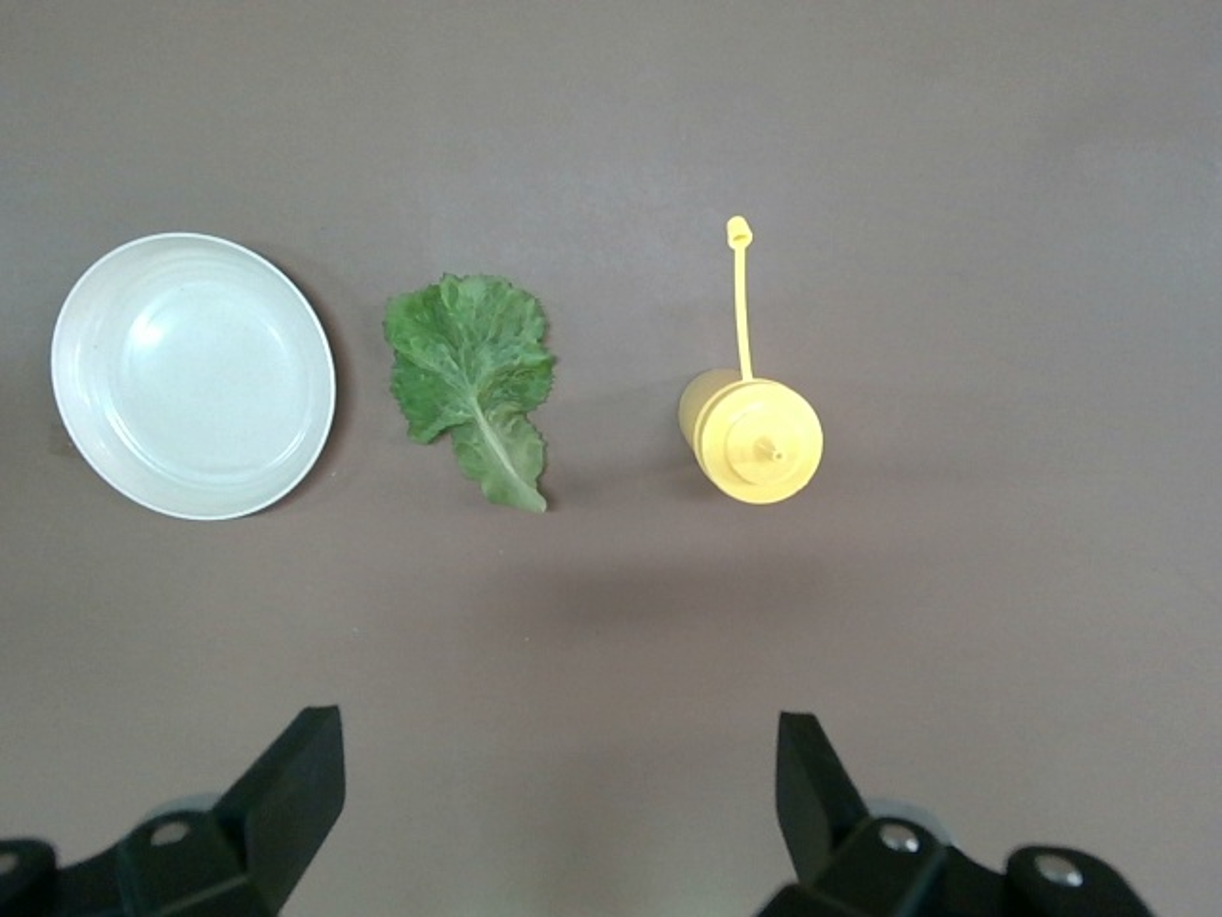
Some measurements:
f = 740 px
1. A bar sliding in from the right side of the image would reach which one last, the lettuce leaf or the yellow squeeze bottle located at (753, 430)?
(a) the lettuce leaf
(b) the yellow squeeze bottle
a
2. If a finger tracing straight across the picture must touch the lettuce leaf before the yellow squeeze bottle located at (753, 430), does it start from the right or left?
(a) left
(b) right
a
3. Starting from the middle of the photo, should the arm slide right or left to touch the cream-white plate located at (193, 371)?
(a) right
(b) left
b
